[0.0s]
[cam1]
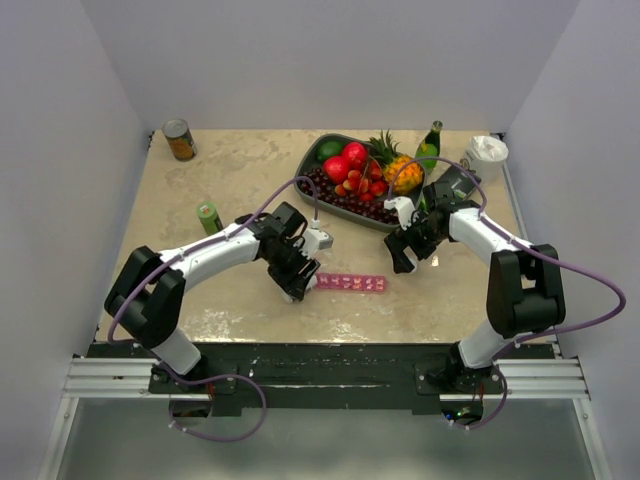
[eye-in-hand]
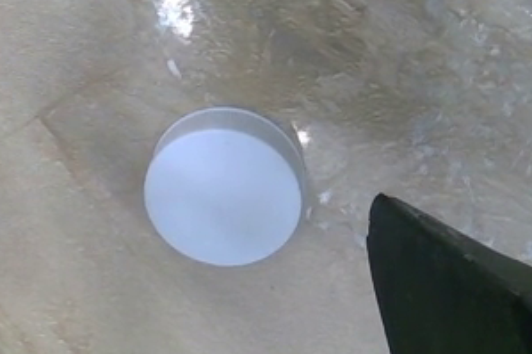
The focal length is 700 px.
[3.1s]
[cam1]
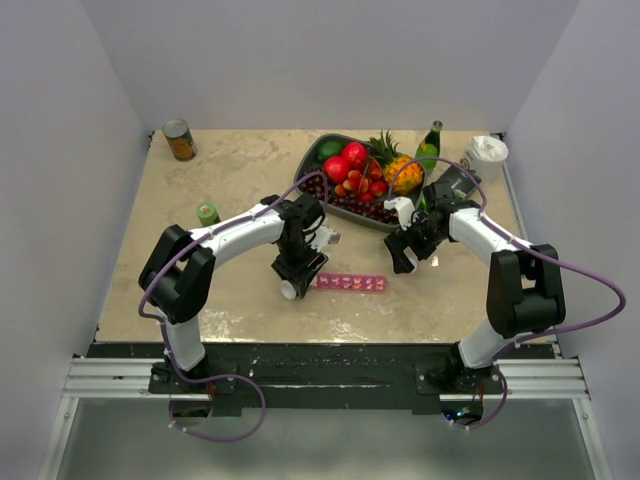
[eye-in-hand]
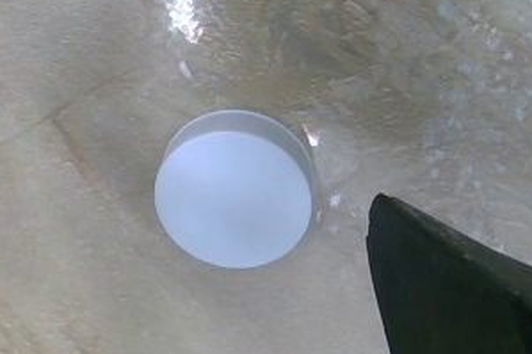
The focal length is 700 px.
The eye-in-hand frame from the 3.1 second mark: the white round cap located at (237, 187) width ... 3.9cm.
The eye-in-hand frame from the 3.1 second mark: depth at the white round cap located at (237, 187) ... 16.8cm.
